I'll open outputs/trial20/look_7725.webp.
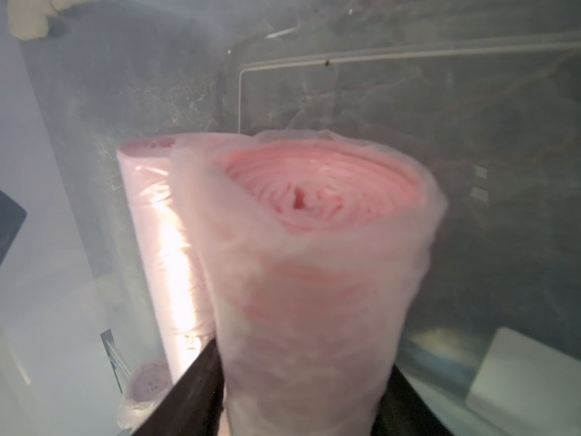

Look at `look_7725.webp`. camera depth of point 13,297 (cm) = 40.7
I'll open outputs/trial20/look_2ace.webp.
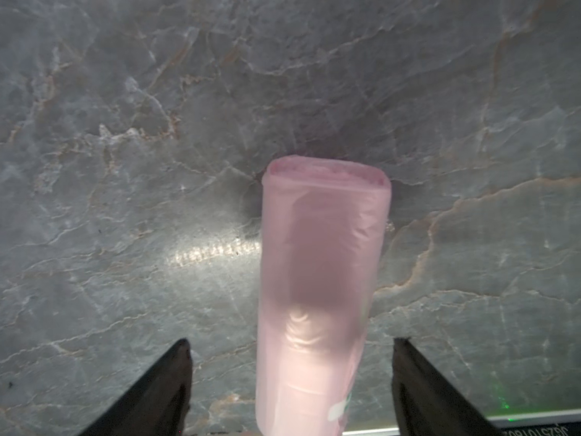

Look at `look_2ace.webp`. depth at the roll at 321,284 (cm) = 9.2
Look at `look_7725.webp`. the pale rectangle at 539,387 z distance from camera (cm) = 6.8
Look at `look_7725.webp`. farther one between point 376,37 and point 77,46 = point 77,46
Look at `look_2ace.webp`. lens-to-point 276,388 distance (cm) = 11.1
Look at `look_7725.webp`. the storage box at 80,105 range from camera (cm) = 21.1
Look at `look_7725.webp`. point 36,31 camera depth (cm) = 22.2
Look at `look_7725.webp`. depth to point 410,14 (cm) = 6.0
